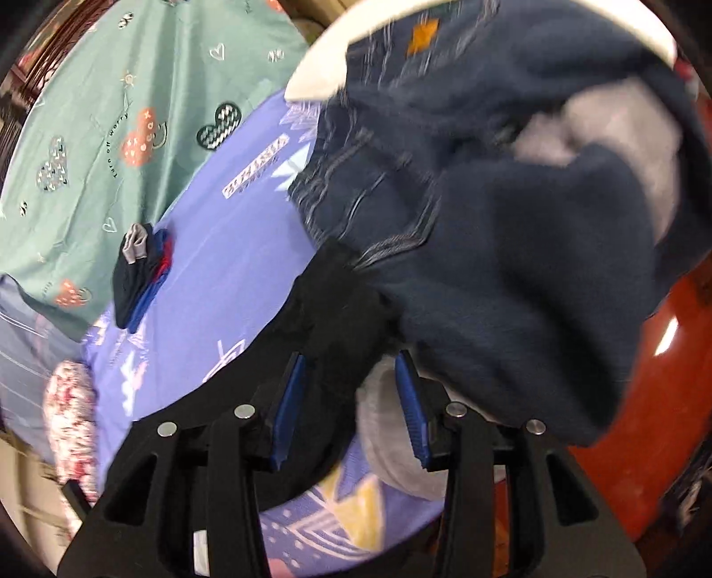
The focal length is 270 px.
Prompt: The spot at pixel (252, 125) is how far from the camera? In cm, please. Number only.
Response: 54.8

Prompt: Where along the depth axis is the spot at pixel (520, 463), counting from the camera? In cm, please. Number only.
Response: 5.5

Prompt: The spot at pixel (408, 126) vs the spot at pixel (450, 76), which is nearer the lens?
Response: spot at pixel (450, 76)

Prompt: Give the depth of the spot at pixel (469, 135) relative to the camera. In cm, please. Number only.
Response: 13.8

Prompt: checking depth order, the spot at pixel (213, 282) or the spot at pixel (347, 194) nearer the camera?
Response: spot at pixel (347, 194)

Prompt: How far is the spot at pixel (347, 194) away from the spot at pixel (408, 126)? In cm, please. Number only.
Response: 7.4

